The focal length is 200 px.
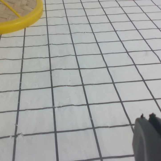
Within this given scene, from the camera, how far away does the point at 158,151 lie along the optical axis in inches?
3.26

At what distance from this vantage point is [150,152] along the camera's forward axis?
0.083m

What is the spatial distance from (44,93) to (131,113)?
0.124 metres

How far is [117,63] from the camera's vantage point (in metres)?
0.351

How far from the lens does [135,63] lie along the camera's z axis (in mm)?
351

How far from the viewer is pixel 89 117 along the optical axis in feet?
0.862

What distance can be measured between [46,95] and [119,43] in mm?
187

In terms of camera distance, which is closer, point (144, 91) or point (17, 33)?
point (144, 91)

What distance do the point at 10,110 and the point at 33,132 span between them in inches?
1.92

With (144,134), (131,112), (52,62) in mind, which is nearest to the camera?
(144,134)

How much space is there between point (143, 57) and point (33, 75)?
0.194 metres

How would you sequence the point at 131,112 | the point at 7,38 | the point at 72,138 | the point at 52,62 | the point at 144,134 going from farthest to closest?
1. the point at 7,38
2. the point at 52,62
3. the point at 131,112
4. the point at 72,138
5. the point at 144,134

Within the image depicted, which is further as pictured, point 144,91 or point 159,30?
point 159,30

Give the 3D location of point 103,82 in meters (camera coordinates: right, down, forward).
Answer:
(0.034, 0.003, 0.314)

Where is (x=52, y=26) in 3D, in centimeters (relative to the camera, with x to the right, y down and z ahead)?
(-6.0, -11.9, 44.3)

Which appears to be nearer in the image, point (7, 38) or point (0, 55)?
point (0, 55)

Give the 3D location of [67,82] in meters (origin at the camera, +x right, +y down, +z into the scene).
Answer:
(-0.020, 0.002, 0.312)

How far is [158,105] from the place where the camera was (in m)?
0.281

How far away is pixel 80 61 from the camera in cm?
35.1

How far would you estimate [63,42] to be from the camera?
39.7 cm

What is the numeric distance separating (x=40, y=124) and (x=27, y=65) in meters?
0.126

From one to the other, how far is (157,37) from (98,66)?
15.2cm

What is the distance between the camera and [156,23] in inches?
18.16
